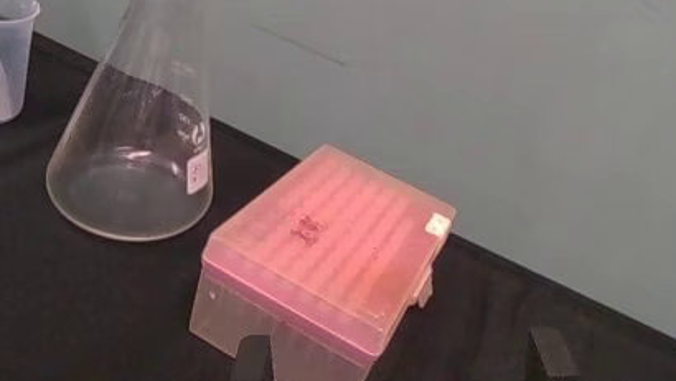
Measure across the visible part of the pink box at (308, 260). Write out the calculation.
True size ≈ 8.4 cm
Opposite edges: (234, 216), (401, 317)
Size in pixels = √((401 - 234)² + (317 - 216)²) = 195 px
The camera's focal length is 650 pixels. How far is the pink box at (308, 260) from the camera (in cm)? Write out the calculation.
Distance = focal length × true size / size in pixels = 650 × 8.4 / 195 = 28.0 cm
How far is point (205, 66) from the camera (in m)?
0.327
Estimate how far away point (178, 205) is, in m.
0.331
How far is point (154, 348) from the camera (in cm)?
28.0
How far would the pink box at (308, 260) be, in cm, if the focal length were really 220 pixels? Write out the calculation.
Distance = focal length × true size / size in pixels = 220 × 8.4 / 195 = 9.5 cm
